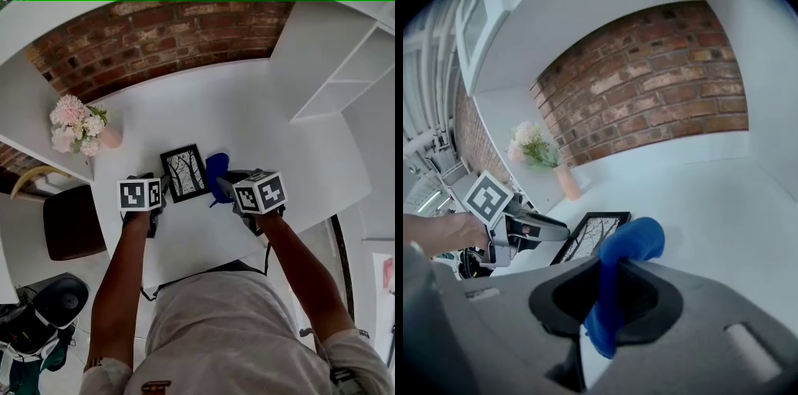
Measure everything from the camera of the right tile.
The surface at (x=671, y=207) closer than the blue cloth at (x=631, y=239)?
no
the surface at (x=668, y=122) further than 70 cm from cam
no
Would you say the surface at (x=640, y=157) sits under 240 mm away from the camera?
no
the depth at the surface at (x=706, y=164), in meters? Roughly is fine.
0.26 m
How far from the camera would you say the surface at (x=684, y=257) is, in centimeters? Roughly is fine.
12 cm
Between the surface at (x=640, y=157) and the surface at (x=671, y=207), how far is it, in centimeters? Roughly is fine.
23 cm
